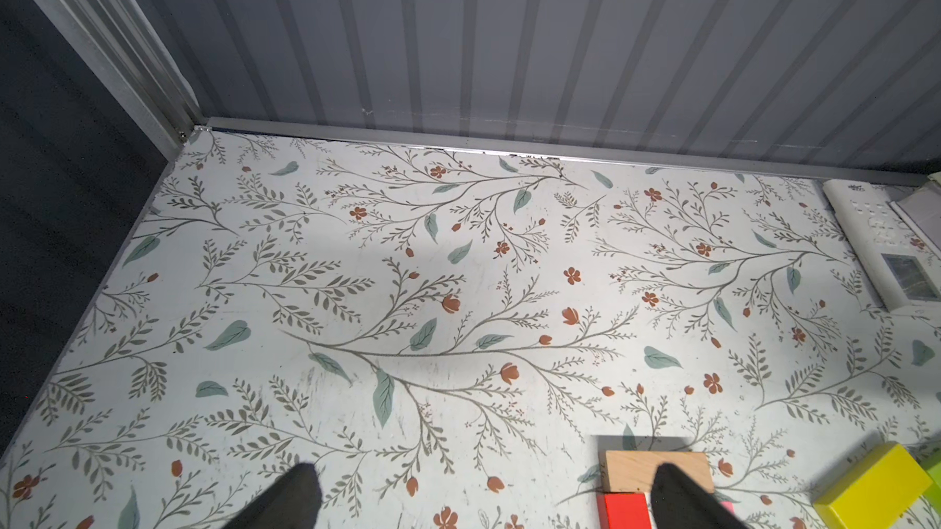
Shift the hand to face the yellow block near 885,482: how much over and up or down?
293mm to the right and 150mm down.
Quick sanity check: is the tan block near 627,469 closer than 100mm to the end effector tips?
No.
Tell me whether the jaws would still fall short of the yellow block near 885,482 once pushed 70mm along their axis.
Yes.
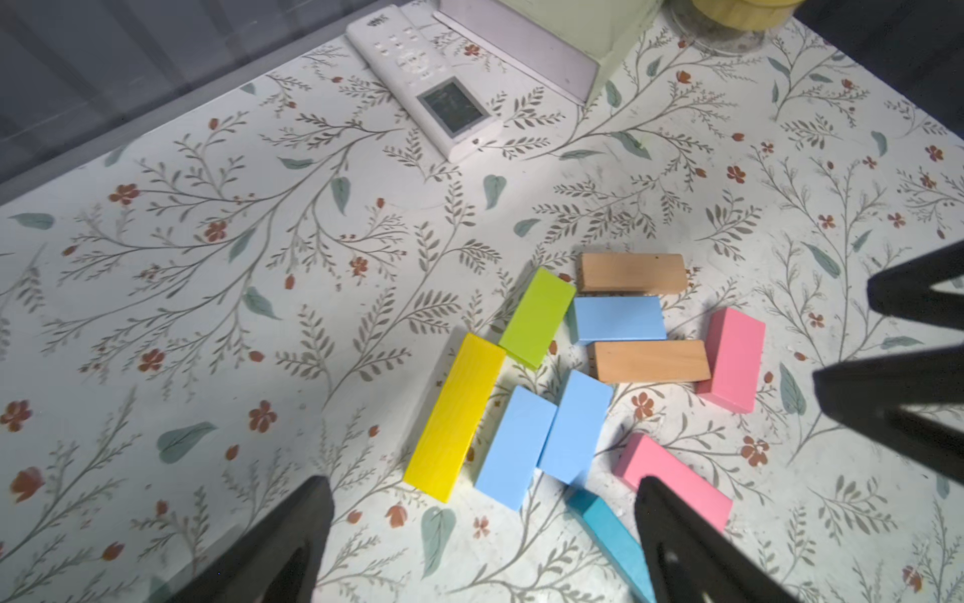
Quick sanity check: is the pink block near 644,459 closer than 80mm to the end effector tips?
No.
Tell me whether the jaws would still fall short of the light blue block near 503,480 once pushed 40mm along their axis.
Yes.
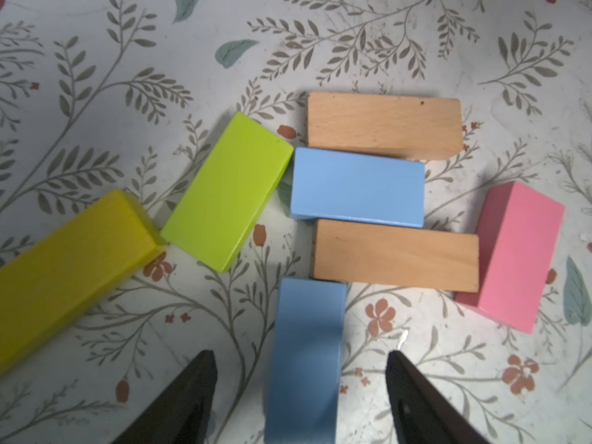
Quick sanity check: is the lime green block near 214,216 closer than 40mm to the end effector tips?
No.
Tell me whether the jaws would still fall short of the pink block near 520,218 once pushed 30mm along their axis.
Yes.
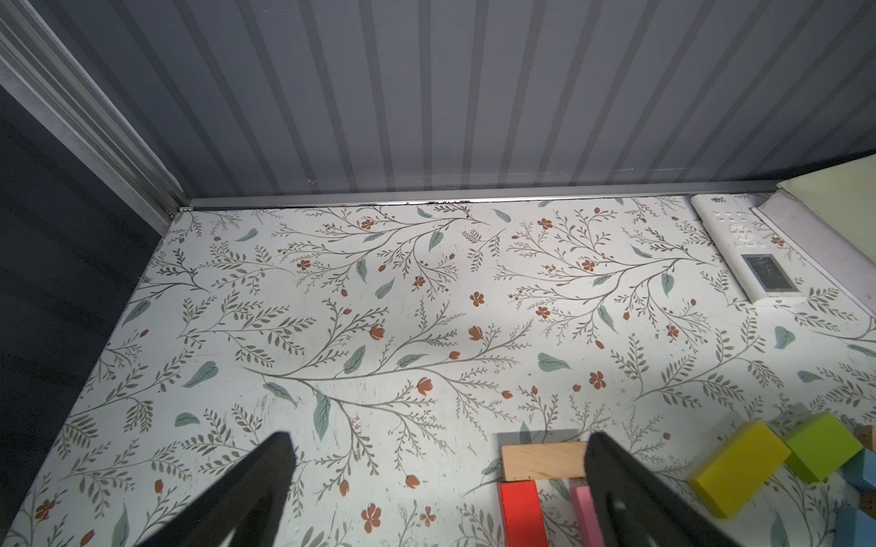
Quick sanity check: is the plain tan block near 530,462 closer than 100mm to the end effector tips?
No.
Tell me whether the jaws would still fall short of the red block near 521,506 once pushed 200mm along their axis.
No.
